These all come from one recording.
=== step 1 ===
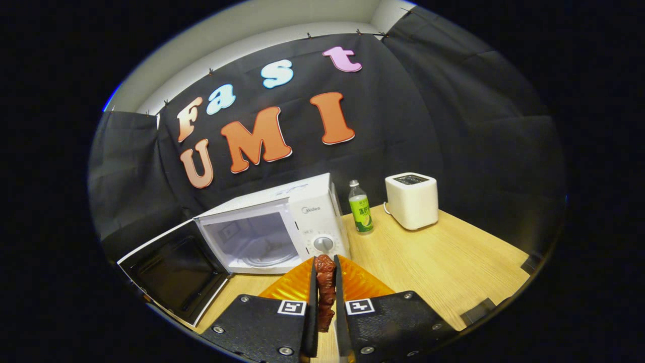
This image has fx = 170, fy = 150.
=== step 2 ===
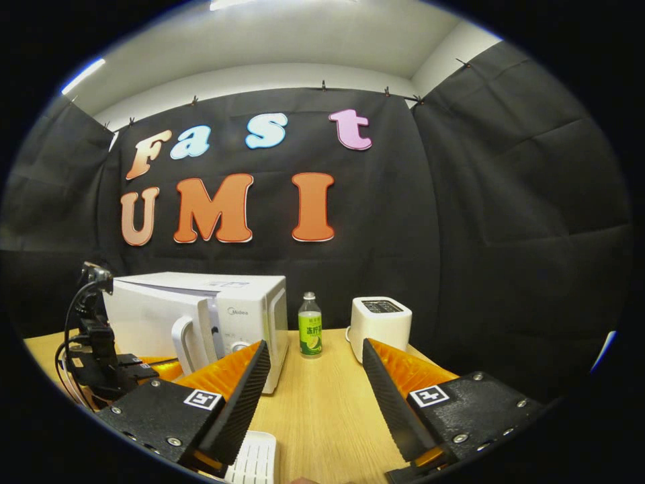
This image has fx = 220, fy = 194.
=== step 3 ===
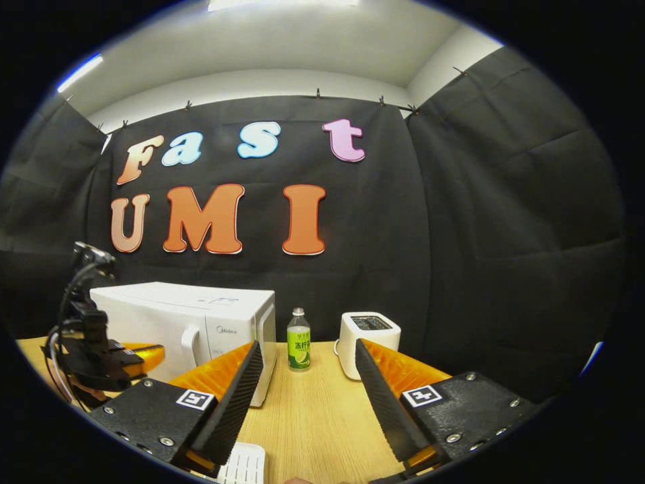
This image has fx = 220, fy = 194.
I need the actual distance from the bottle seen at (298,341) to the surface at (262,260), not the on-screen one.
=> Looks like 35.5 cm.
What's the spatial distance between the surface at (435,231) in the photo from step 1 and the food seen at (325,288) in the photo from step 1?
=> Somewhere around 43.3 cm.
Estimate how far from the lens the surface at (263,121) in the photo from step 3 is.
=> I'd say 78.5 cm.
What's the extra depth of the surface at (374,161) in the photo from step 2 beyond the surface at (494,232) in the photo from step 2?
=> by 22.0 cm
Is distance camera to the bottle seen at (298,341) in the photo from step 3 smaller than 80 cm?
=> yes
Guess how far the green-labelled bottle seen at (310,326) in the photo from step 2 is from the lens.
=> The depth is 48.3 cm.
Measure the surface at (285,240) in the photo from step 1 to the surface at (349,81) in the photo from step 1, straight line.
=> Close to 82.8 cm.
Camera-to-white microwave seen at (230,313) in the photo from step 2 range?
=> 29.1 cm, roughly.
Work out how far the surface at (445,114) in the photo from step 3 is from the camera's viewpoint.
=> It's 71.8 cm away.
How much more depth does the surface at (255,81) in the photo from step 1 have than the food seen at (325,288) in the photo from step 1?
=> Close to 52.7 cm.
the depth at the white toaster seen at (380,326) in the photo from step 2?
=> Its depth is about 40.4 cm.
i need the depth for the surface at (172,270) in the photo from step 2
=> I'd say 68.6 cm.
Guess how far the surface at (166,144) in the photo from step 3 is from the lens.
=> Roughly 69.6 cm from the viewpoint.
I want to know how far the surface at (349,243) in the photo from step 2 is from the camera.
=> About 75.7 cm from the camera.
